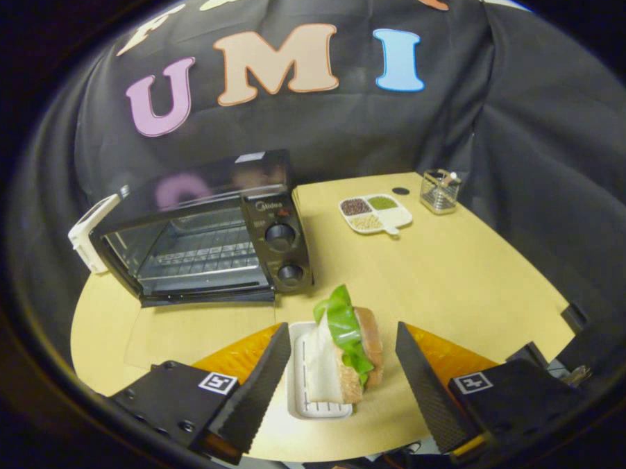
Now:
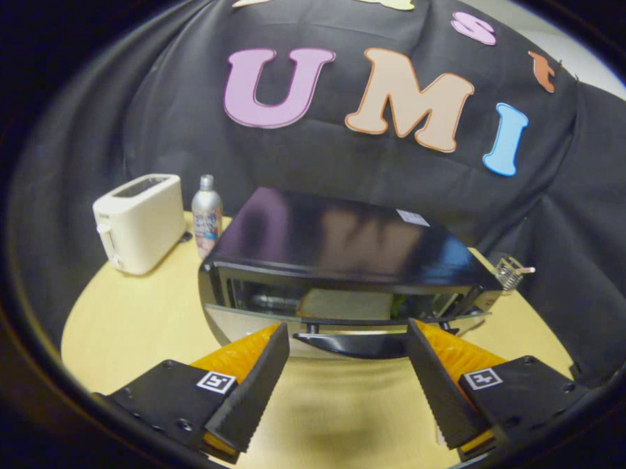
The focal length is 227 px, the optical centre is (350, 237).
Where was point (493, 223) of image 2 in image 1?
[424, 140]
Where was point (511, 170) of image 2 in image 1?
[417, 85]
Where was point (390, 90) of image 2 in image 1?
[246, 62]
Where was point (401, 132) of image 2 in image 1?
[272, 90]
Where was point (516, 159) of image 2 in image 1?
[420, 74]
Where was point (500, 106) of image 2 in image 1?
[377, 32]
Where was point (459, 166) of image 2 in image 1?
[351, 97]
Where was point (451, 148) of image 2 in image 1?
[333, 84]
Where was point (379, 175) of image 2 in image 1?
[271, 132]
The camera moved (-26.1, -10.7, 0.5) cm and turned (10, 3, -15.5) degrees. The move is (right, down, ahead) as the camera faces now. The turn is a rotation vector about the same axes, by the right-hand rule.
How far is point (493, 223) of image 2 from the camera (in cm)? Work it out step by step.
Same point in image 1: (424, 140)
Lens distortion: too large to triangulate
Depth by eye ≈ 78.2 cm
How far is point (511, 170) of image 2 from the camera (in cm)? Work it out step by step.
Same point in image 1: (417, 85)
Lens distortion: too large to triangulate
Depth by eye ≈ 65.3 cm
